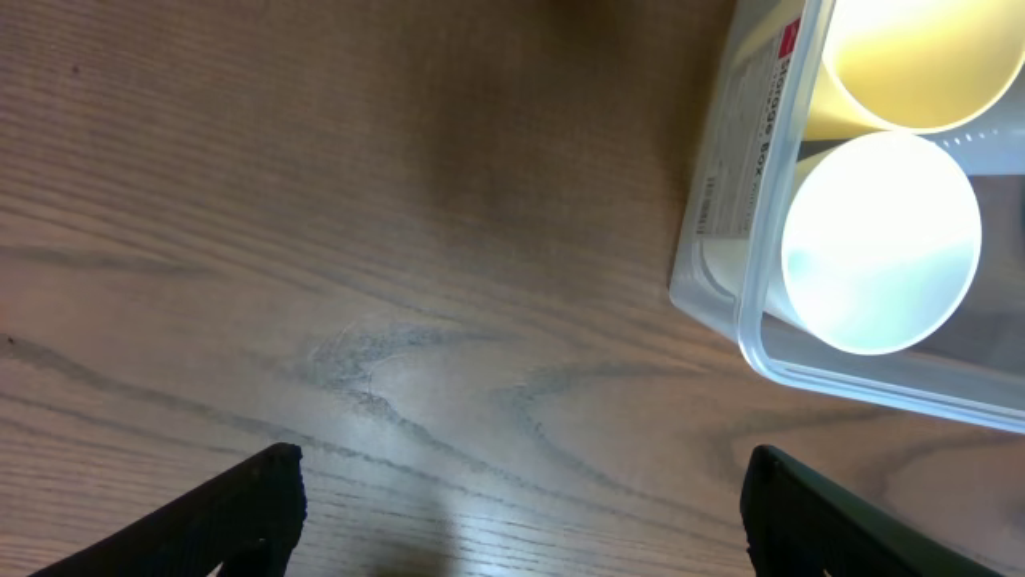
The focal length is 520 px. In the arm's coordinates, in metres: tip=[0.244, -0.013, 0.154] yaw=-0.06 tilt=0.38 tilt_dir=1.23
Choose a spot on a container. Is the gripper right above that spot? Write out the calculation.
Container: at (952, 377)
Going straight down, the gripper lands at: (478, 331)
Error right in the picture ≈ 0.266 m
Error up in the picture ≈ -0.030 m
Picture right, in the arm's axes = (cos(yaw), sin(yaw)) = (cos(-0.06), sin(-0.06)) = (0.998, -0.060)
Picture up, in the arm's axes = (-sin(yaw), cos(yaw)) = (0.060, 0.998)
Move = error right × picture right + error up × picture up = 0.266 × (0.998, -0.060) + (-0.030) × (0.060, 0.998) = (0.264, -0.046) m
Goal = tip + move = (0.244, -0.013) + (0.264, -0.046) = (0.508, -0.059) m
Length of the move = √(0.264² + (-0.046)²) = 0.268 m
Lined up (within 0.02 m)? 0.268 ≥ 0.02, so no
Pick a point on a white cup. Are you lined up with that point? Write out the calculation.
White cup: at (873, 270)
Going straight down, the gripper lands at: (478, 331)
Error right in the picture ≈ 0.141 m
Error up in the picture ≈ 0.035 m
Picture right, in the arm's axes = (cos(yaw), sin(yaw)) = (cos(-0.06), sin(-0.06)) = (0.998, -0.060)
Picture up, in the arm's axes = (-sin(yaw), cos(yaw)) = (0.060, 0.998)
Move = error right × picture right + error up × picture up = 0.141 × (0.998, -0.060) + 0.035 × (0.060, 0.998) = (0.143, 0.026) m
Goal = tip + move = (0.244, -0.013) + (0.143, 0.026) = (0.387, 0.013) m
Length of the move = √(0.143² + 0.026²) = 0.145 m
Lined up (within 0.02 m)? 0.145 ≥ 0.02, so no
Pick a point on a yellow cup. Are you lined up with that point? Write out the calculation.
Yellow cup: at (920, 66)
Going straight down, the gripper lands at: (478, 331)
Error right in the picture ≈ 0.165 m
Error up in the picture ≈ 0.111 m
Picture right, in the arm's axes = (cos(yaw), sin(yaw)) = (cos(-0.06), sin(-0.06)) = (0.998, -0.060)
Picture up, in the arm's axes = (-sin(yaw), cos(yaw)) = (0.060, 0.998)
Move = error right × picture right + error up × picture up = 0.165 × (0.998, -0.060) + 0.111 × (0.060, 0.998) = (0.171, 0.101) m
Goal = tip + move = (0.244, -0.013) + (0.171, 0.101) = (0.415, 0.088) m
Length of the move = √(0.171² + 0.101²) = 0.199 m
Lined up (within 0.02 m)? 0.199 ≥ 0.02, so no
